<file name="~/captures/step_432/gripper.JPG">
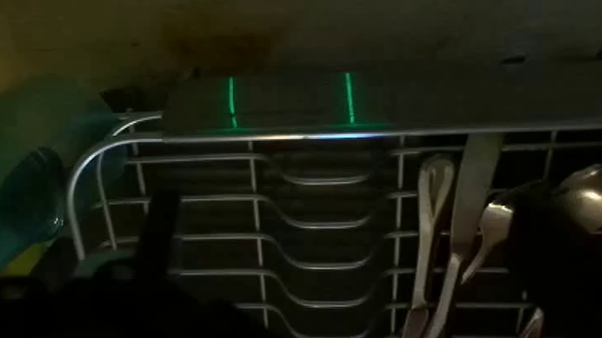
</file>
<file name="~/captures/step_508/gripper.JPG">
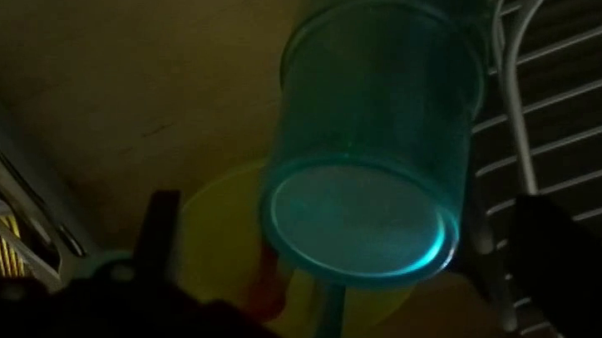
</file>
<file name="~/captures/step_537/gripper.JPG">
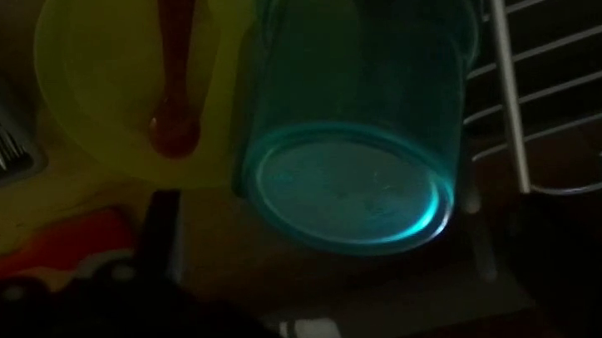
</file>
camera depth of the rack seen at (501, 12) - 9 inches
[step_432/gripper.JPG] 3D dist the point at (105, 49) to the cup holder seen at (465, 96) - 9 inches
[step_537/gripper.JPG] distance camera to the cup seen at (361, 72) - 7 inches
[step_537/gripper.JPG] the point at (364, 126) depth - 6 inches
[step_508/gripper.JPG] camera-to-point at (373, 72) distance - 8 inches
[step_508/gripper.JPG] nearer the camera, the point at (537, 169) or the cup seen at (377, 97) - The cup seen at (377, 97)
